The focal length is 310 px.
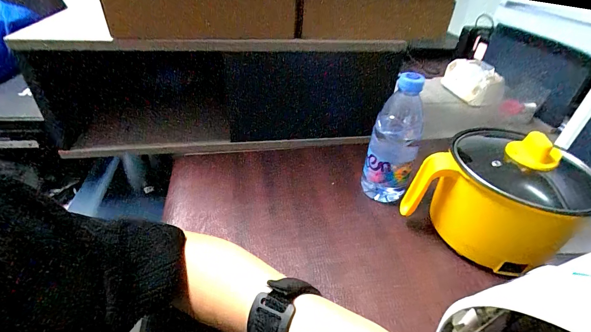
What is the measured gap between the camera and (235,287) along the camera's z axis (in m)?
0.269

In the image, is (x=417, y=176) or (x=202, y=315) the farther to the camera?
(x=417, y=176)

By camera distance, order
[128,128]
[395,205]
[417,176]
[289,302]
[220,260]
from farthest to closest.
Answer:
[128,128] > [395,205] > [417,176] > [220,260] > [289,302]

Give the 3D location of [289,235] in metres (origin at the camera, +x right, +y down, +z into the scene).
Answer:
(-0.015, 0.168, 0.740)

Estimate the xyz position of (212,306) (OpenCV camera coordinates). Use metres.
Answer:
(-0.071, 0.120, 0.260)

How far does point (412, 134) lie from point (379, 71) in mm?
226

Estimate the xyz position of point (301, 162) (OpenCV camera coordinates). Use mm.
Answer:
(13, -7, 629)

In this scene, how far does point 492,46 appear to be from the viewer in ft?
2.860

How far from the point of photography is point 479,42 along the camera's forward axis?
900 mm

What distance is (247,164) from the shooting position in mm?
611

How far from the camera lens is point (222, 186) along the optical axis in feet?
2.142

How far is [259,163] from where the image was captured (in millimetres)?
613

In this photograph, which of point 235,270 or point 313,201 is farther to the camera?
point 313,201

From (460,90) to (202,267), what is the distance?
2.605ft

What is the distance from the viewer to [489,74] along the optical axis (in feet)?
2.512

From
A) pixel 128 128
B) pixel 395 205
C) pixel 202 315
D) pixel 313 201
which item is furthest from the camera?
pixel 313 201

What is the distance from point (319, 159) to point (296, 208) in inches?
5.93

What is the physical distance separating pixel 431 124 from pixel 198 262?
2.421 ft

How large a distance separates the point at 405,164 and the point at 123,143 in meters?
0.486

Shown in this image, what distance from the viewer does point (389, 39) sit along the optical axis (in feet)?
1.598

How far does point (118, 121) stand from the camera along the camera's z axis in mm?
527

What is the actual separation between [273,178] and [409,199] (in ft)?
0.992

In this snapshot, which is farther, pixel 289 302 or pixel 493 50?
pixel 493 50
